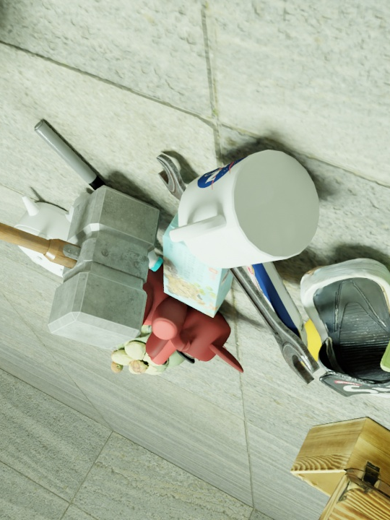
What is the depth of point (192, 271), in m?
0.761
